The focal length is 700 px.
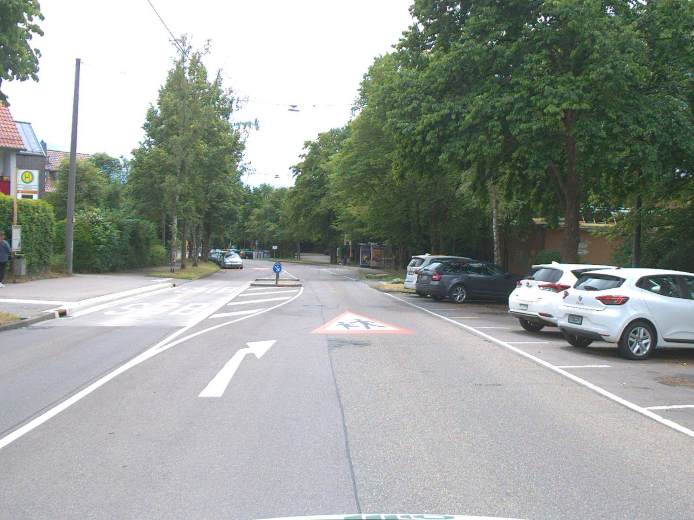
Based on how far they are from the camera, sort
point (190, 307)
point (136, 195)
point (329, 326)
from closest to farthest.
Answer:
1. point (329, 326)
2. point (190, 307)
3. point (136, 195)

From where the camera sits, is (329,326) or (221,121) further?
(221,121)

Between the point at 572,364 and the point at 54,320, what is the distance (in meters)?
11.1

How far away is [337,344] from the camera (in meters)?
12.2

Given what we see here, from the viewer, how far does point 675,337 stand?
451 inches

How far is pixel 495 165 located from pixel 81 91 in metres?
18.6

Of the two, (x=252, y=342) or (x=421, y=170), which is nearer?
(x=252, y=342)

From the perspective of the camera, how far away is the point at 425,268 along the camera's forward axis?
2455 cm

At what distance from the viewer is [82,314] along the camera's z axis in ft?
56.9

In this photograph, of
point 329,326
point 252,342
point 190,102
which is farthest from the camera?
point 190,102

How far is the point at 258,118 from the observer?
58.1 m

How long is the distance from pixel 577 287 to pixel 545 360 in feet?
7.03

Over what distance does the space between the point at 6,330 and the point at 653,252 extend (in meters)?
26.4

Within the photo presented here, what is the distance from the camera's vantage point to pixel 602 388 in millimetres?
8515

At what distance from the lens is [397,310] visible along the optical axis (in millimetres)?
19613

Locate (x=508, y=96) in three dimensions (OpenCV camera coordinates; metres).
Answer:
(4.81, -4.65, 20.77)

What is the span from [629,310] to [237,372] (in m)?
6.06

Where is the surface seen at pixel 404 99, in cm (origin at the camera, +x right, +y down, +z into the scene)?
(185, -493, 2249)

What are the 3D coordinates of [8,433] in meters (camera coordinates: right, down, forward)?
(-2.89, 1.41, 6.04)

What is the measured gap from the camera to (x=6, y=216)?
25110 millimetres

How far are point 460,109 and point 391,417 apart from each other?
15.8 m

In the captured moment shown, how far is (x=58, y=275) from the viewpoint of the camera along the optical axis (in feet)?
101

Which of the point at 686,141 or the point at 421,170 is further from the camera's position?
the point at 421,170
